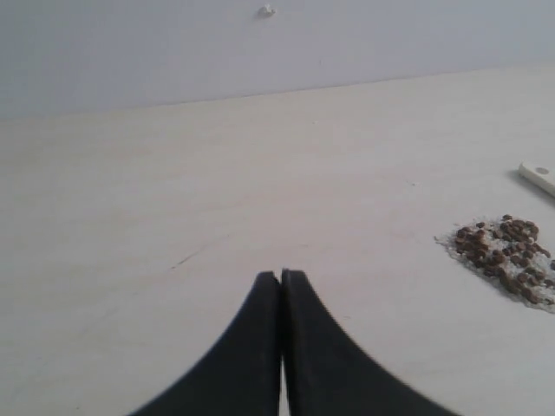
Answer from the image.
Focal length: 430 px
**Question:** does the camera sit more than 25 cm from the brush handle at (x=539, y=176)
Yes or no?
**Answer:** yes

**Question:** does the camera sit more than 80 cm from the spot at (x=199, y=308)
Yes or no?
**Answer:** no

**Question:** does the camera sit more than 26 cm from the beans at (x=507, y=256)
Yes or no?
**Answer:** yes

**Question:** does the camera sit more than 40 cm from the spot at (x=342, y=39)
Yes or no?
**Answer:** yes

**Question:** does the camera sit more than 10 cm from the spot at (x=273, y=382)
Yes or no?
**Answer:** no

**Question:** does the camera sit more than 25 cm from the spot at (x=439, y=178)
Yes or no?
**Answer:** yes

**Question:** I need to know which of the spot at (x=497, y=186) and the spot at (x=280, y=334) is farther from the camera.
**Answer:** the spot at (x=497, y=186)

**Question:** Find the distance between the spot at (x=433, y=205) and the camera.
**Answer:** 44 cm

